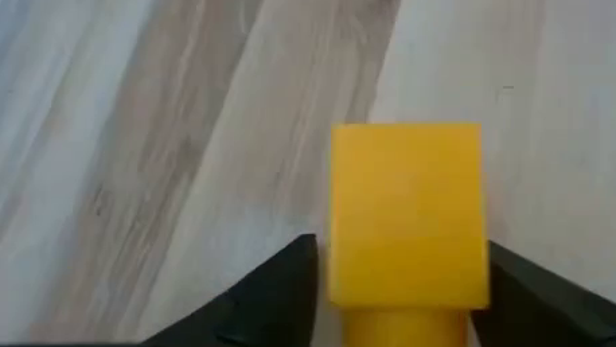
The spot at pixel (145,178) has a depth from the camera of 5 inches.
Checking the spot at pixel (336,182) against the spot at pixel (596,188), the one with less depth is the spot at pixel (336,182).
The straight-line distance between the spot at pixel (336,182) and the spot at pixel (534,22) is 4 inches.
The distance from the camera to the spot at pixel (190,35) comes out to 6 inches.
From where the picture was taken, the spot at pixel (203,236) is about 5 inches away.
The spot at pixel (534,22) appears at a camera distance of 5 inches.
Relative to the camera, the spot at pixel (312,194) sits at a depth of 5 inches.
